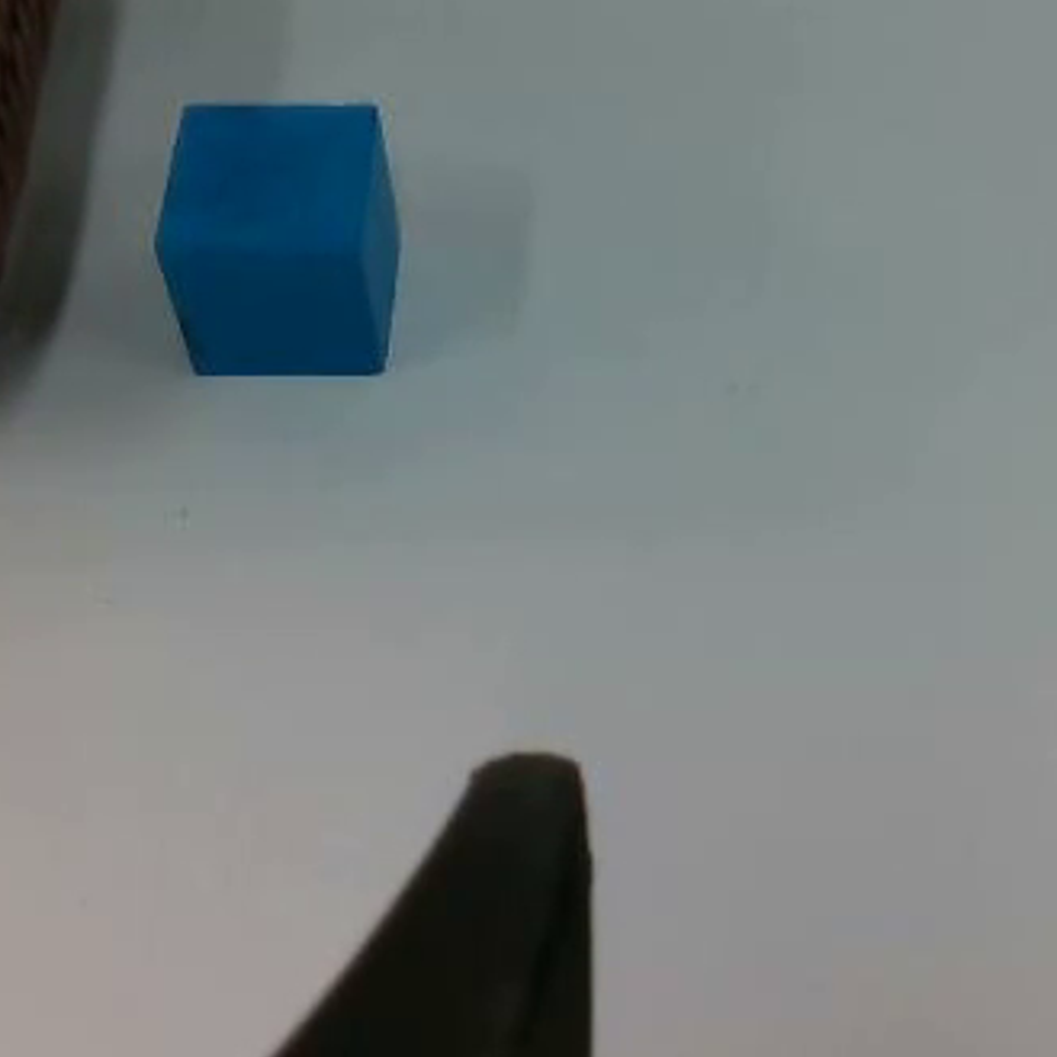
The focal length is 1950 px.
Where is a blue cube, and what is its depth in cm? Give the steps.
Position in the image: (281, 220)
Edge pixels: (276, 107), (276, 374)
Apparent size = 374 − 107 = 267 px
True size ≈ 6.7 cm
Distance from the camera = focal length × true size ÷ apparent size = 1950 × 6.7 ÷ 267 = 48.9 cm
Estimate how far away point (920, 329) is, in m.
0.509
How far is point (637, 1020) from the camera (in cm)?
39.3
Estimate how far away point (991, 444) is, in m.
0.485
